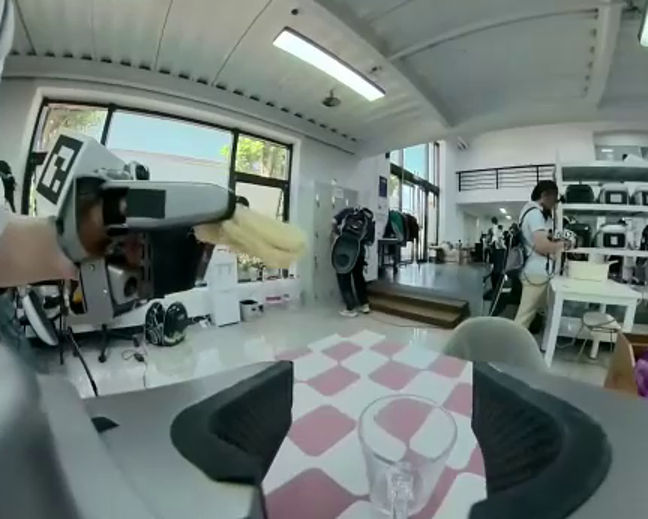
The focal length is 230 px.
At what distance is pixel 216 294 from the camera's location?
266.8cm

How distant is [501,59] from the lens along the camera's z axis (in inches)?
50.99

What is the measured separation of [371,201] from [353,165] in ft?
2.722

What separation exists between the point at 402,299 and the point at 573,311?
7.527ft

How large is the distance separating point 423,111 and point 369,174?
1.854m

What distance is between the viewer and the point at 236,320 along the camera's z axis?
282.5 cm

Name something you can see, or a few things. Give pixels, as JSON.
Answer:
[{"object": "cup", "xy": [405, 450]}]

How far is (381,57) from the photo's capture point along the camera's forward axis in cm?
158.1

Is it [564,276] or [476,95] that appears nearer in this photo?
[564,276]

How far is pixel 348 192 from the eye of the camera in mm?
3463

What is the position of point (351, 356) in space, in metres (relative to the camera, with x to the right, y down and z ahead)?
(0.053, 0.209, 0.467)

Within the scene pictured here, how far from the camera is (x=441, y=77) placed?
1.851 m

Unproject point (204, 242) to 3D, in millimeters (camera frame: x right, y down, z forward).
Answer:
(-108, -15, 203)

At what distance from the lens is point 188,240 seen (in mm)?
192

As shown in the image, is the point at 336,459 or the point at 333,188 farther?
the point at 333,188

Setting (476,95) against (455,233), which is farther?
(455,233)

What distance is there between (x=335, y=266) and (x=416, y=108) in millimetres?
2489

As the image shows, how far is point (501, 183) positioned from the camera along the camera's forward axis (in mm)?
4252
